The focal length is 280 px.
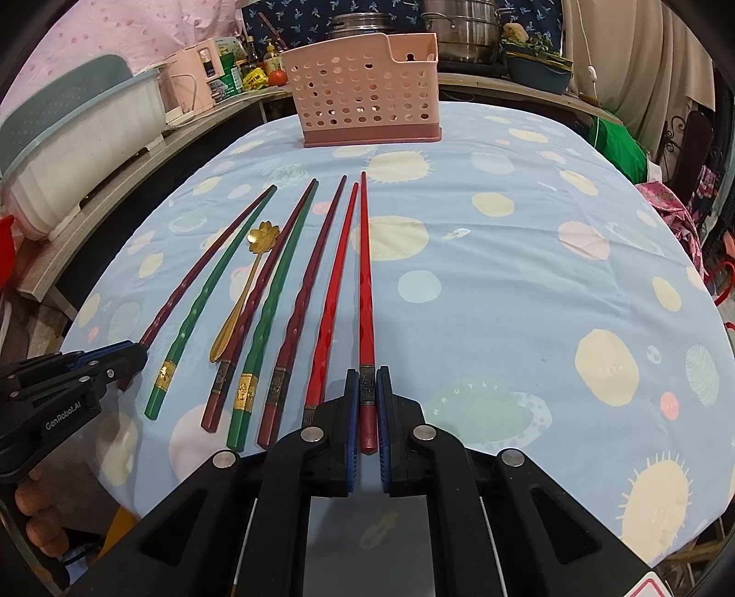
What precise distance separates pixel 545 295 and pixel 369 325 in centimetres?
10.5

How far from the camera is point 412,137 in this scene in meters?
0.30

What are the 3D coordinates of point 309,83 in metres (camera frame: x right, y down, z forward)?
(-0.074, -0.278, 0.264)

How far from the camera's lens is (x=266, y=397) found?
130mm

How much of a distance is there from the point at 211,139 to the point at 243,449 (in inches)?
31.24

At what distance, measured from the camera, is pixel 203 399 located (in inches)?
5.22

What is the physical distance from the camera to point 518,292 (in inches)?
5.89

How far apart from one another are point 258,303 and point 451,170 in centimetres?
20.9

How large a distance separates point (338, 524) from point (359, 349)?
0.08 m

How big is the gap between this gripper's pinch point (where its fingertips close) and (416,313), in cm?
4.7

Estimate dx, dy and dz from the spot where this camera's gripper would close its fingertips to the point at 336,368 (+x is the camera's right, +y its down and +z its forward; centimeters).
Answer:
(-1.7, -0.7, 0.7)

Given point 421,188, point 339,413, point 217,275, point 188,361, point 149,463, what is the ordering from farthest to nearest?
point 421,188, point 217,275, point 188,361, point 149,463, point 339,413

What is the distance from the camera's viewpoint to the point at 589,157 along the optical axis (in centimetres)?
27.1

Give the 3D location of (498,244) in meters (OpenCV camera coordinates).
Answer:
(0.087, -0.044, 0.175)

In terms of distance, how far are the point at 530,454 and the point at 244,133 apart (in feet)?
2.99

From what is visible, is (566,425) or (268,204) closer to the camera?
(566,425)

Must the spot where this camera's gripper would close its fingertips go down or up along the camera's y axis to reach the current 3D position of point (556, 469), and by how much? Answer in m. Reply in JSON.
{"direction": "down", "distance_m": 0.033}

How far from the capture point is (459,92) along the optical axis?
620 mm

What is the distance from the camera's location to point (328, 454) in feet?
0.22

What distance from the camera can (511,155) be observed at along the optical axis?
25.9cm

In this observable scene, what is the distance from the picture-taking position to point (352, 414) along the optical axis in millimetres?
84

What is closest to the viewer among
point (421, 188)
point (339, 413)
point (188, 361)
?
point (339, 413)

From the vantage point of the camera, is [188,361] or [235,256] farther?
[235,256]

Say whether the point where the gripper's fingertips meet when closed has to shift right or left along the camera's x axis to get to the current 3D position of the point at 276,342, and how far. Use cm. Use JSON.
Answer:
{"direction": "left", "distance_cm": 5.2}

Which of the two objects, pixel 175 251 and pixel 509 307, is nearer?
pixel 509 307

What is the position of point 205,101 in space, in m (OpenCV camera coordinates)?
(-0.494, -0.623, 0.577)

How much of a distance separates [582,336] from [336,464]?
0.14 meters
